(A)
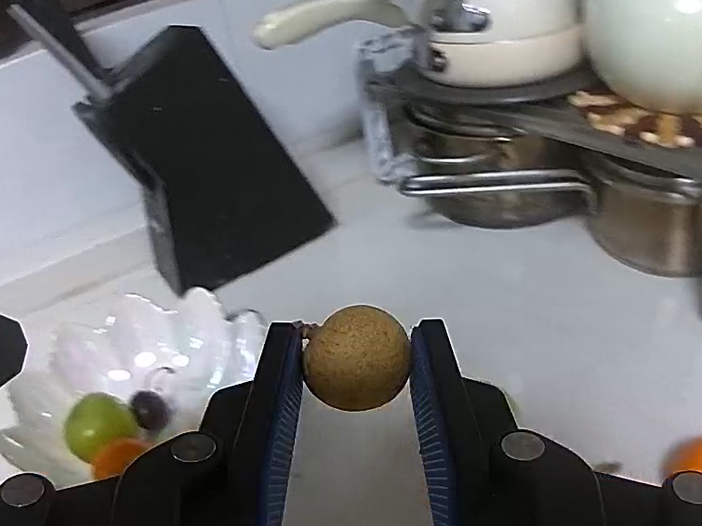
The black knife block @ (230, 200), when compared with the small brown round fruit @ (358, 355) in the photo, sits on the left.
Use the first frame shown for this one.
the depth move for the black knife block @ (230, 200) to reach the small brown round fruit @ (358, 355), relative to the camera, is closer
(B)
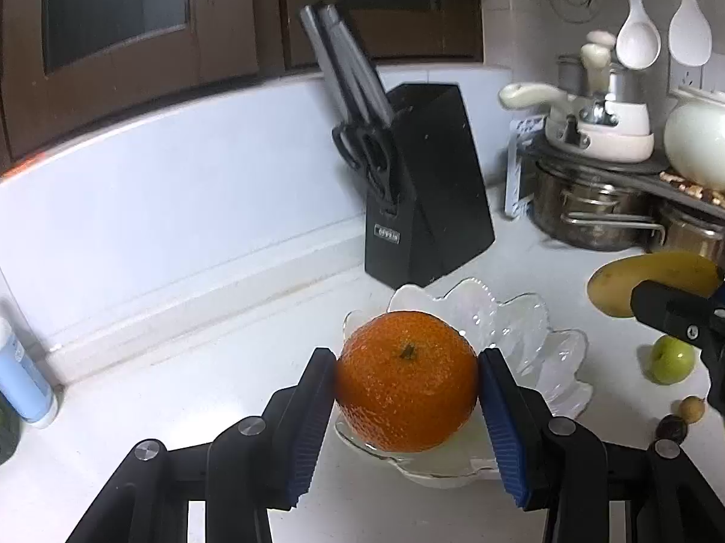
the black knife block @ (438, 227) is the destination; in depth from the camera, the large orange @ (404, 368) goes farther
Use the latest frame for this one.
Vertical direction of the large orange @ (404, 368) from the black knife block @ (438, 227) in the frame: down
